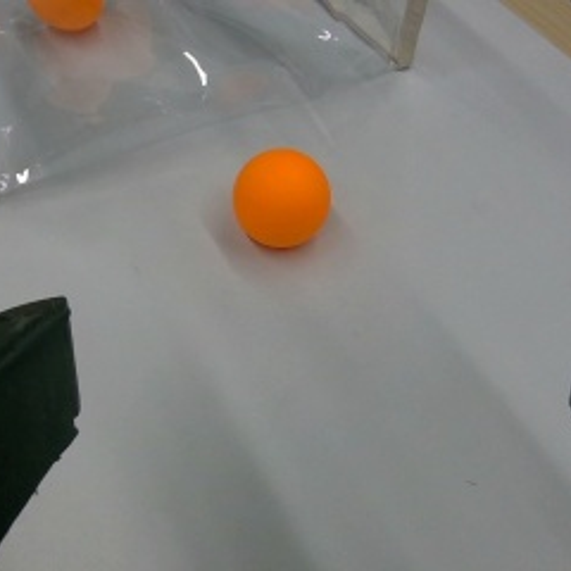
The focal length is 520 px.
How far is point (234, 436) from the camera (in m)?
0.178
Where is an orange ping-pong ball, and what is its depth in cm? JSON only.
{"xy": [281, 184], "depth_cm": 19.8}
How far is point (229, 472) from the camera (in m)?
0.172
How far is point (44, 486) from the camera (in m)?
0.163
